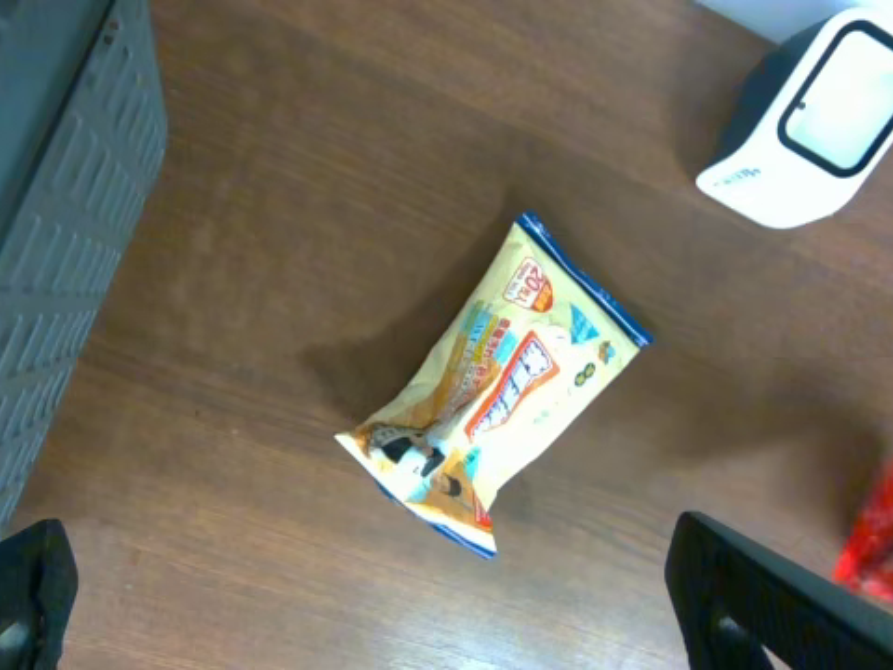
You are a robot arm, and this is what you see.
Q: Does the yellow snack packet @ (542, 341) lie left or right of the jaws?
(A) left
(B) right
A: (B) right
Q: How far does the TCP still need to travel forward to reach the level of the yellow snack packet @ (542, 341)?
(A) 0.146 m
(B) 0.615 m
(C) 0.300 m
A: (C) 0.300 m
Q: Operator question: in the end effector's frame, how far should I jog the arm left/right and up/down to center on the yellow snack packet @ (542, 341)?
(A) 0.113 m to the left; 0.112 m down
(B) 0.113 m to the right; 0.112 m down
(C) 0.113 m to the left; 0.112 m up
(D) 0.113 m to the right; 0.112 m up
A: (B) 0.113 m to the right; 0.112 m down
